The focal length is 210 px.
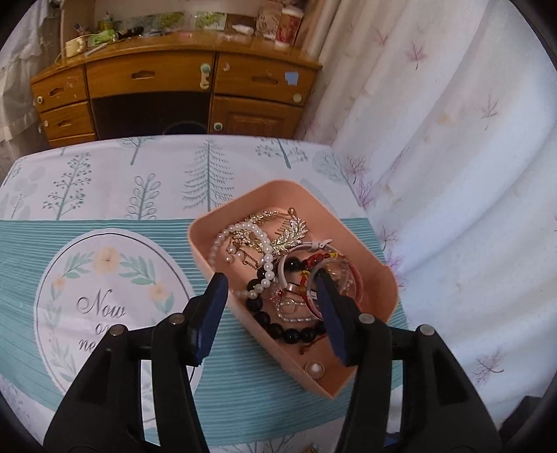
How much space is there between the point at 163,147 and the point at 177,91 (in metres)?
0.619

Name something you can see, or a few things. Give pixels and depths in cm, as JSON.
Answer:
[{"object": "pink tray", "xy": [244, 206], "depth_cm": 21.9}, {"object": "wooden desk", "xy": [174, 80], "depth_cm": 64.5}, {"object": "white curtain", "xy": [453, 174], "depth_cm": 26.4}, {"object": "red stone", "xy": [279, 292], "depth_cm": 19.5}, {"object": "round printed emblem", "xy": [104, 296], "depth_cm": 14.8}]

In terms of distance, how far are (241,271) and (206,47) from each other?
2.596 ft

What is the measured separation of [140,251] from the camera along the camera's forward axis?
0.611 feet

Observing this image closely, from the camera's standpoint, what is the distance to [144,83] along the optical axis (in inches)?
24.29

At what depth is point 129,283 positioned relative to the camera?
0.165m

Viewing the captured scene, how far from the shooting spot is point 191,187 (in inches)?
9.79

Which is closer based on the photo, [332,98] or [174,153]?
[174,153]

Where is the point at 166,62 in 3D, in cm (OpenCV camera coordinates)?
(-40.3, -59.7, 57.3)

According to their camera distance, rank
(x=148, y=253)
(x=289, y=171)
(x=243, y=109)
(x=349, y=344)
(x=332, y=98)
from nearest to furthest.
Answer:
(x=349, y=344), (x=148, y=253), (x=289, y=171), (x=332, y=98), (x=243, y=109)

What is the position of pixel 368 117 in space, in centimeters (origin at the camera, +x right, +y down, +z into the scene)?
(24.9, -26.5, 47.3)

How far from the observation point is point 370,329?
6.7 centimetres

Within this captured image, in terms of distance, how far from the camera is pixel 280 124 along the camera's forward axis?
88.5 cm

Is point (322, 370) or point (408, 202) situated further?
point (408, 202)

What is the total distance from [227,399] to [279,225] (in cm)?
19.6

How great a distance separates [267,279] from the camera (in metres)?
0.192

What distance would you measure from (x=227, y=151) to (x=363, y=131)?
38.5cm

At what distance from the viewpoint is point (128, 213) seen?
20.5cm
